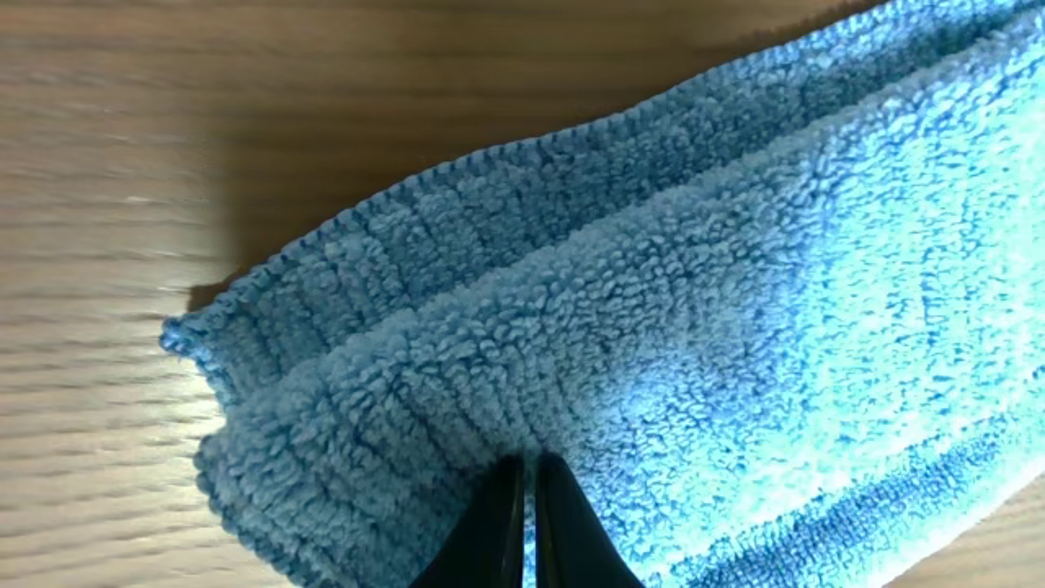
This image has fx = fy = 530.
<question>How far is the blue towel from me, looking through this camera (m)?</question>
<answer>The camera is 0.099 m from the blue towel.</answer>
